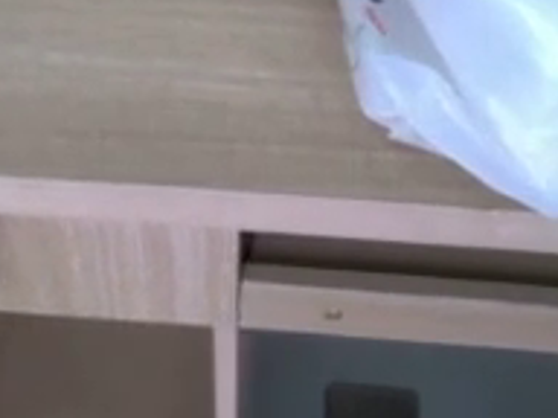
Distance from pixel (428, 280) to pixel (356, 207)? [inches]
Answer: 4.2 in
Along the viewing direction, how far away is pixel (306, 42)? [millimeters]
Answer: 514 mm
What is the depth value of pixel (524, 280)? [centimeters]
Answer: 54.6 cm
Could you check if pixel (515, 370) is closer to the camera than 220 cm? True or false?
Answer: true
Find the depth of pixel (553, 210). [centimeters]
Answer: 43.3 cm
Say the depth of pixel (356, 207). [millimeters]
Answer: 451 mm
